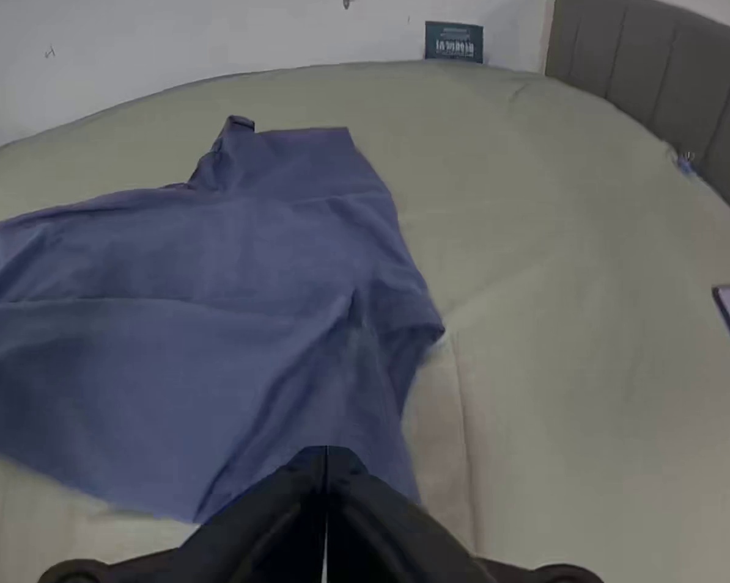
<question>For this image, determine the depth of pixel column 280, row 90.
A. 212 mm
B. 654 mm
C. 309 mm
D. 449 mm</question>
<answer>B</answer>
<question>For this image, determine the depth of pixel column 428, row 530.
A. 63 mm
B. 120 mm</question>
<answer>A</answer>
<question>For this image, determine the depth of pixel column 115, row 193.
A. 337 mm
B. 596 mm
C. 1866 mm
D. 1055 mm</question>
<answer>A</answer>
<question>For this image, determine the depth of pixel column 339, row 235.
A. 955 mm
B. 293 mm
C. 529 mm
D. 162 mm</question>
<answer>B</answer>
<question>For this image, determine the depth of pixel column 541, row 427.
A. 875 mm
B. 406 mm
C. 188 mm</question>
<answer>C</answer>
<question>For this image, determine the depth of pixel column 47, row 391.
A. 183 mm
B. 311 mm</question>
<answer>A</answer>
